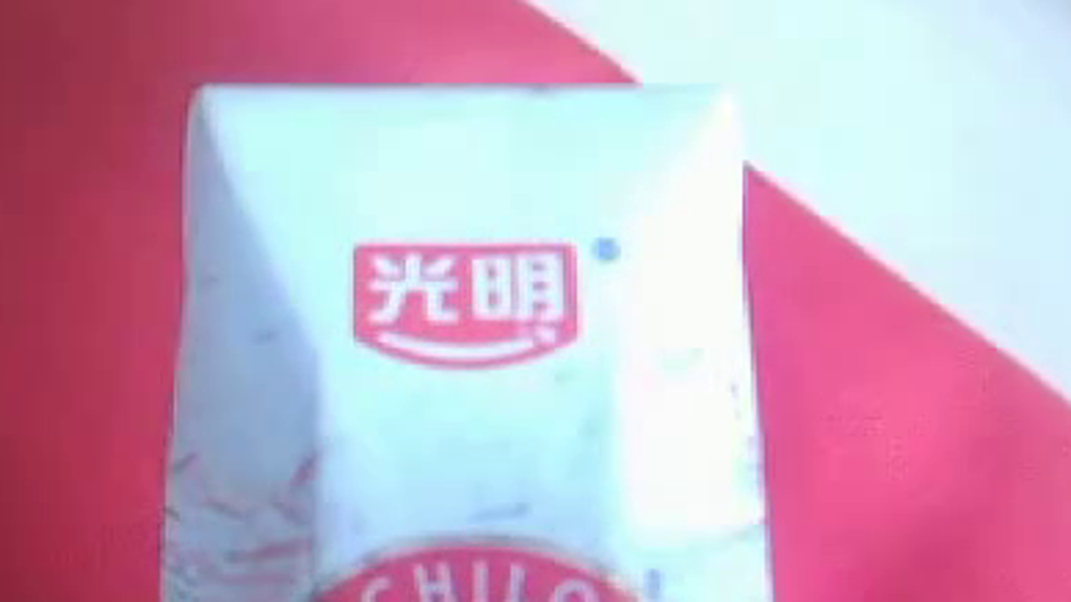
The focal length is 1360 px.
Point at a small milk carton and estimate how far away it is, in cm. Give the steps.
Location: (467, 468)
Endpoints: (164, 589), (771, 589)
Apparent size = 771 - 164 = 607 px
Real size ≈ 4.4 cm
Distance from the camera = focal length × real size / apparent size = 1360 × 4.4 / 607 = 9.9 cm
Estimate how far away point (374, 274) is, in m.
0.10
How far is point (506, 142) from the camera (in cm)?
10.5
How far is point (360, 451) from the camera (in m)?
0.09
